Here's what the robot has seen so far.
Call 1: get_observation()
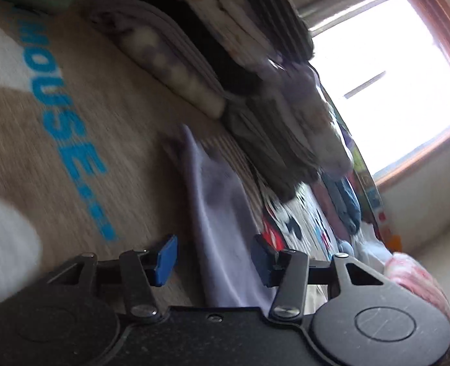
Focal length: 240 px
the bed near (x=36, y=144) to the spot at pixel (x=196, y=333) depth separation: 51 mm.
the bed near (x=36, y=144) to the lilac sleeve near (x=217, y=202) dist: 167 mm.
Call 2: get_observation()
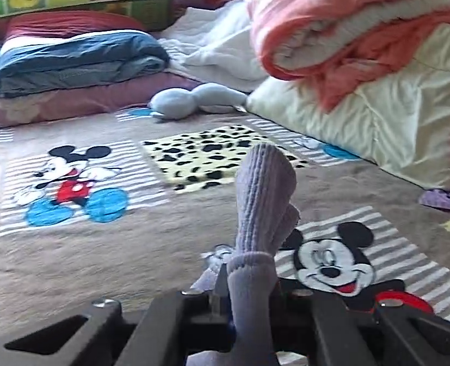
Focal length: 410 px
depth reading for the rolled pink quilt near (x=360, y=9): 798 mm.
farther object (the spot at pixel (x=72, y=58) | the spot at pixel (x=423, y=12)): The spot at pixel (x=72, y=58).
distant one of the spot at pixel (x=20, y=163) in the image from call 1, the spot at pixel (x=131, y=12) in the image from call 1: The spot at pixel (x=131, y=12) in the image from call 1.
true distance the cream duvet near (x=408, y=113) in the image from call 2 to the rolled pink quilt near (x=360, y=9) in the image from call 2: 265 mm.
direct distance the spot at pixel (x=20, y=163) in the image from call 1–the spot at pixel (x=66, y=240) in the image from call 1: 46 mm.
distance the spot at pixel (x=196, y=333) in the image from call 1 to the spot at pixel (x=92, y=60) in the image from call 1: 225 mm.
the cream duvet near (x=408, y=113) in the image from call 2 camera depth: 717 mm.
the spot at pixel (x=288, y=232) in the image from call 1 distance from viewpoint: 414 mm.
